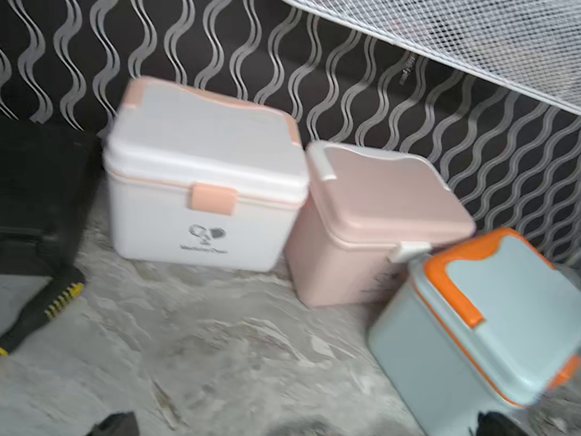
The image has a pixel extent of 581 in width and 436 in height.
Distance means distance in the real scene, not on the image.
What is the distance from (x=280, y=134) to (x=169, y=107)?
131 millimetres

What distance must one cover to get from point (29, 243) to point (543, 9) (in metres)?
0.545

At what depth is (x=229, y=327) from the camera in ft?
1.396

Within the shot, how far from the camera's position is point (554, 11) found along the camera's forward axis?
0.340 meters

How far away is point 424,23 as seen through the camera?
34.0 cm

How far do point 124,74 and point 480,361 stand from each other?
52.2cm

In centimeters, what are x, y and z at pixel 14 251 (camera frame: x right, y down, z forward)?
(-27.6, 3.3, 37.1)

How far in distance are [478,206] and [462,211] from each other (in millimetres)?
234

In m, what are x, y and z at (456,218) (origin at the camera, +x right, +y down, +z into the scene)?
(0.217, 0.001, 0.456)

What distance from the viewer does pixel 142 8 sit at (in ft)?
1.438

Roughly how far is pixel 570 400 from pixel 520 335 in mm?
289

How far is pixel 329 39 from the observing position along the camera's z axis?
469 millimetres

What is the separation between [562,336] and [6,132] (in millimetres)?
667

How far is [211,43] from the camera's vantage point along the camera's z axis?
464mm

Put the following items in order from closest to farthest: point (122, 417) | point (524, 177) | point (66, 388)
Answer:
point (122, 417), point (66, 388), point (524, 177)

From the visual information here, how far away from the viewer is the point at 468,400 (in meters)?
0.352

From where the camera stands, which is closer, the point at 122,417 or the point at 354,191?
the point at 122,417

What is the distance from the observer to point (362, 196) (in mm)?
427

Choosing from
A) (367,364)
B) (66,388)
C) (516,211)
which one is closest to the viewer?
(66,388)

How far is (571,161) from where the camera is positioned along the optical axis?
24.55 inches

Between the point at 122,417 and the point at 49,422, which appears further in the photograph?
the point at 49,422

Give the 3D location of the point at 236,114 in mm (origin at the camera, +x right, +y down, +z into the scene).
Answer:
(-66, -118, 450)

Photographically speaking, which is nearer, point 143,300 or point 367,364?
point 143,300
